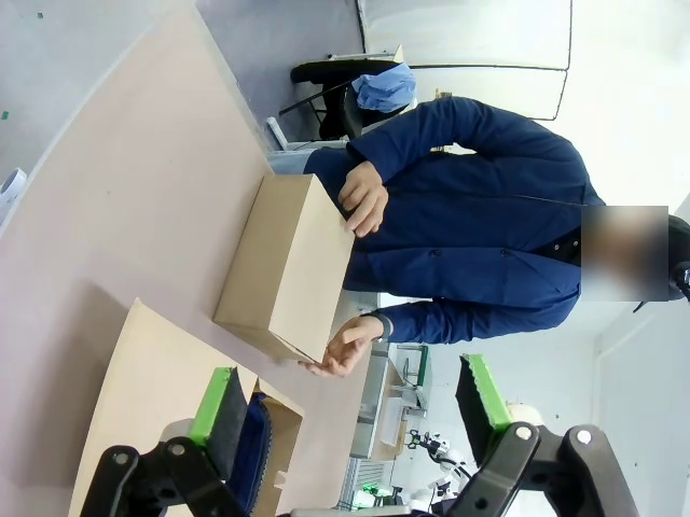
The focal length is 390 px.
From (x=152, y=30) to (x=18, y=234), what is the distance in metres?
0.257

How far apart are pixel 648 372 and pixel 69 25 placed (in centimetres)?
444.0

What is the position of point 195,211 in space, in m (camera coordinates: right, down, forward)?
(-0.182, -0.064, 0.450)

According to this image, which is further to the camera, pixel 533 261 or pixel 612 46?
pixel 612 46

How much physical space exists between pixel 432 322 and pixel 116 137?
28.32 inches

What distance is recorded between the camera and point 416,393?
246.0 cm

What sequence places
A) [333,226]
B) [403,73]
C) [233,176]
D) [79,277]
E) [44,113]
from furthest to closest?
[403,73] > [44,113] > [333,226] > [233,176] > [79,277]

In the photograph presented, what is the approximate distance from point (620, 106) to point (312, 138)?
2828 millimetres

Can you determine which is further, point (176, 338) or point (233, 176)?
point (233, 176)

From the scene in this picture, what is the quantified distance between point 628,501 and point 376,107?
2.259 meters

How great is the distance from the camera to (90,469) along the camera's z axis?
234mm

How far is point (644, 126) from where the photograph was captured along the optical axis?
108.34 inches

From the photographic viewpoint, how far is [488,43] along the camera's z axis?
292.4cm

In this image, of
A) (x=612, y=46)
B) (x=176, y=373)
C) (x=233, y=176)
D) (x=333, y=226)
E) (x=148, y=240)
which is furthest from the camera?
(x=612, y=46)

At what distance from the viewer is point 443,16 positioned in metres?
2.851

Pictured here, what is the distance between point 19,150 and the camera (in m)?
0.670

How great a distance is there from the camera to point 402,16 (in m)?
2.954

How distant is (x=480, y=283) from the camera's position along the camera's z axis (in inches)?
30.95

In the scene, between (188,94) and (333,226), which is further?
(333,226)

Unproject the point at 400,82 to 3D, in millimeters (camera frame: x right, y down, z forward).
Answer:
(316, -1035, 2047)

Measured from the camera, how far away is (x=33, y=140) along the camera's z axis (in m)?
0.706

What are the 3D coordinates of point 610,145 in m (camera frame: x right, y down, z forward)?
(2.570, -1.145, 3.047)

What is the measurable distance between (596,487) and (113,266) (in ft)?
1.294
